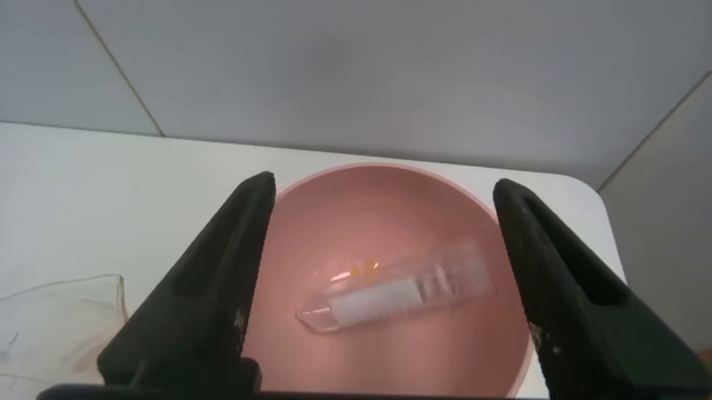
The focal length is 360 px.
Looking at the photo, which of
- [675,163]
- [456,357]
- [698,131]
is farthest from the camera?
[675,163]

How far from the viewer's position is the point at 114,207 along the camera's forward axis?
0.959ft

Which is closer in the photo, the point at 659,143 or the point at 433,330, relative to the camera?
the point at 433,330

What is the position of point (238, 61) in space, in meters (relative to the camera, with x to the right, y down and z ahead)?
(-0.082, -0.102, 0.256)

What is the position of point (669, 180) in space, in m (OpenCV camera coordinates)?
(0.265, -0.020, 0.299)

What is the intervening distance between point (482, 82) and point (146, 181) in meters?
0.279

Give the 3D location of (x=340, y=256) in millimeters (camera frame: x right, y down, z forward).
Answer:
(-8, 35, 242)

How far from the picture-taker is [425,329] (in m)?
0.220

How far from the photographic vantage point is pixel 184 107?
30.1 centimetres

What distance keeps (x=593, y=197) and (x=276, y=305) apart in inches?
10.24

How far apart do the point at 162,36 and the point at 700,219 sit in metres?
0.477

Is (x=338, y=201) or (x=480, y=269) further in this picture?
(x=338, y=201)

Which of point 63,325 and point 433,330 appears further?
point 63,325

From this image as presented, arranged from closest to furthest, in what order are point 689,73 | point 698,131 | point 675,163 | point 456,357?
point 456,357 < point 689,73 < point 698,131 < point 675,163

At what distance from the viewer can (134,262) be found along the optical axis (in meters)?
0.264

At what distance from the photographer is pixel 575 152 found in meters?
0.289

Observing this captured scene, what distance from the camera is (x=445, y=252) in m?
0.223

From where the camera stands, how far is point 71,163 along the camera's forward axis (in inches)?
12.60

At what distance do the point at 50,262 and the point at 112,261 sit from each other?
0.155ft

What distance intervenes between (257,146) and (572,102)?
0.252m

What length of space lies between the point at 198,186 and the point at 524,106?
26.2 cm

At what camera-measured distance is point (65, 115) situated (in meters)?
0.331

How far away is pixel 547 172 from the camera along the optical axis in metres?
0.310
